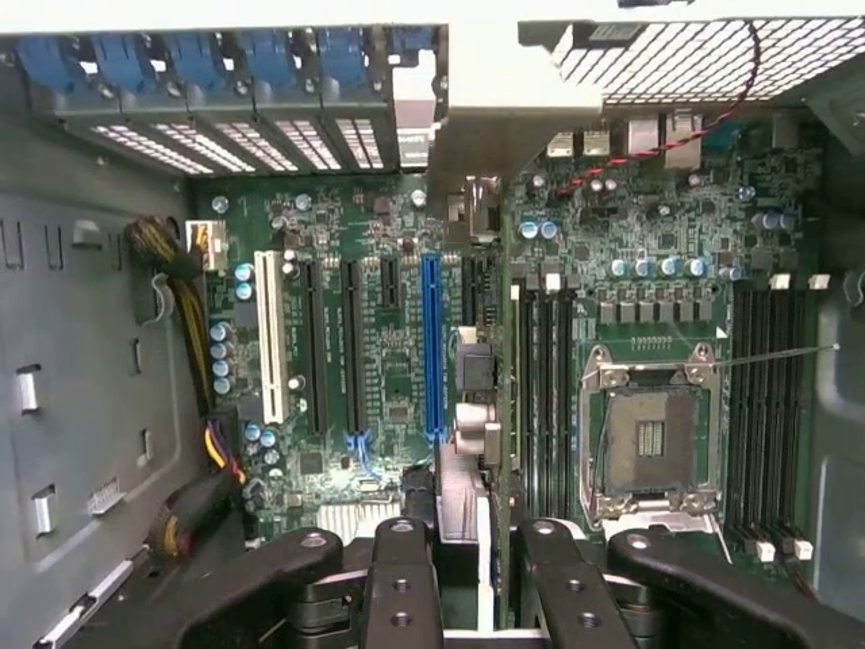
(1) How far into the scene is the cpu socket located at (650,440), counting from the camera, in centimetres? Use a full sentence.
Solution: The distance from the camera to the cpu socket located at (650,440) is 28.7 cm.
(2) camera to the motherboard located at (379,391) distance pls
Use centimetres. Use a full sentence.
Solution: The distance from the camera to the motherboard located at (379,391) is 28.1 cm.
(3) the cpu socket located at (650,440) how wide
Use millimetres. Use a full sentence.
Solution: Width-wise, the cpu socket located at (650,440) comes in at 77 mm.
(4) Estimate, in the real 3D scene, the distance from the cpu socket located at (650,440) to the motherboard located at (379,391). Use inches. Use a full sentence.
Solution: Taking depth into account, the cpu socket located at (650,440) and the motherboard located at (379,391) are 5.9 in apart.
